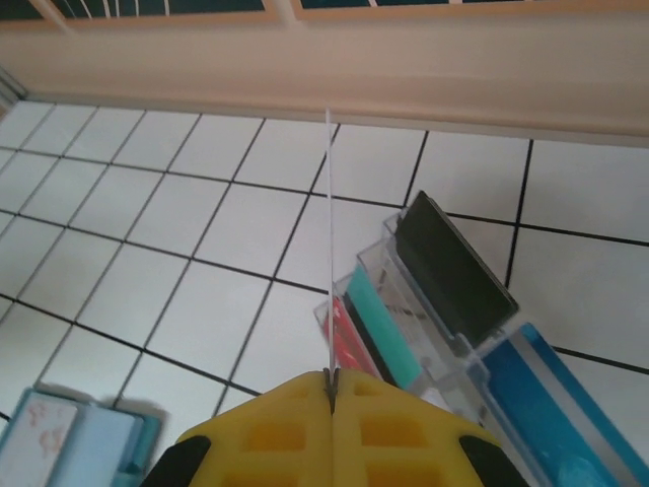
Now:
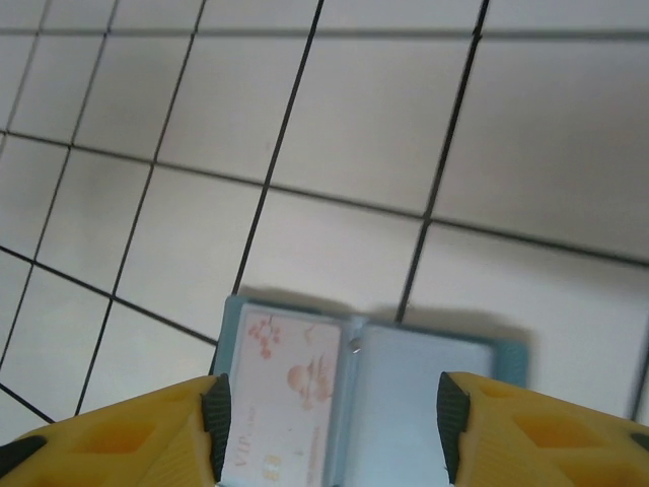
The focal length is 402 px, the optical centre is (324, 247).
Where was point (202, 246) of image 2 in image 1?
[26, 356]
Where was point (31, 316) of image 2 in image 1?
out of view
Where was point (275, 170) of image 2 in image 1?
[81, 314]
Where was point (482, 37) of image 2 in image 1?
[192, 259]
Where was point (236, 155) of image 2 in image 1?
[64, 303]
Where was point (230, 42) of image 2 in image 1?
[83, 236]
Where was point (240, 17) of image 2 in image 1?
[93, 224]
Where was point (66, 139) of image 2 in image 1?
out of view
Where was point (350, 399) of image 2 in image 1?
[70, 450]
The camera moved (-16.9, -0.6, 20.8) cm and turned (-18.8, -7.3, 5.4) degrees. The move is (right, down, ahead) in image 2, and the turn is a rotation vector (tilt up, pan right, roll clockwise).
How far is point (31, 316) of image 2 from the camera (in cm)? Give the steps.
Same point in image 1: out of view, so can't triangulate
Depth ~ 31.4 cm
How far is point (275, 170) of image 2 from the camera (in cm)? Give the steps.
Same point in image 1: (81, 314)
Lens distortion: small
Without the rotation = (81, 314) rotated by (18.8, 7.3, -5.4) degrees = (149, 200)
Disparity in x = 149 - 275 = -126 px
Pixels from centre = 149 - 324 = -175 px
Depth = (focal length * move right - pixels from centre * move ahead) / disparity = (402 * (-16.9) - (-175) * 20.8) / (-126) = (-6793.8 - (-3640)) / (-126) = -3153.8 / (-126) = 25.0 cm
